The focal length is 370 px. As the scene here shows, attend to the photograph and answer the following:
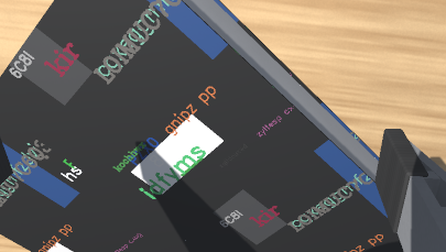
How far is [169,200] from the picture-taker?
17.2 cm

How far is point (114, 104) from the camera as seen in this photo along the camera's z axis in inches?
5.93

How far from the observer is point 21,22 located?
17.7 centimetres

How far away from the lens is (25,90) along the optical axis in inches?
6.06

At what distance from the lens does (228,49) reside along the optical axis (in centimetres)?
13.2

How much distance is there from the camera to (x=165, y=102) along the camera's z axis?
0.482 ft
